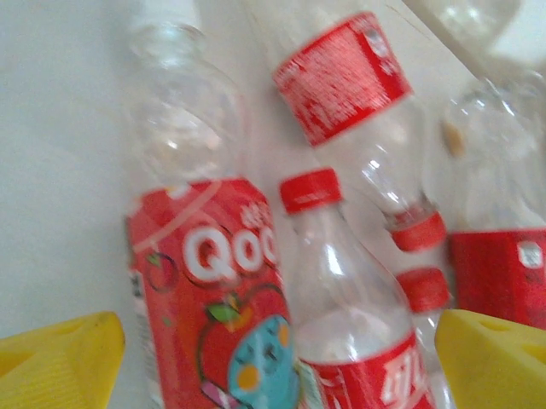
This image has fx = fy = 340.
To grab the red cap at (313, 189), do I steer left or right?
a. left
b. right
b
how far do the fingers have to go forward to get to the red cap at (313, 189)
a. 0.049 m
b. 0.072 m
b
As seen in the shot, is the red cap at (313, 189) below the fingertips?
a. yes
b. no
b
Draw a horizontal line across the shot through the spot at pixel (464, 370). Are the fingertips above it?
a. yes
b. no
a
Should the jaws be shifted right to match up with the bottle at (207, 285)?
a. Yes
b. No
b
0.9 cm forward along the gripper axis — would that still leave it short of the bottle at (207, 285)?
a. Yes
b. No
a
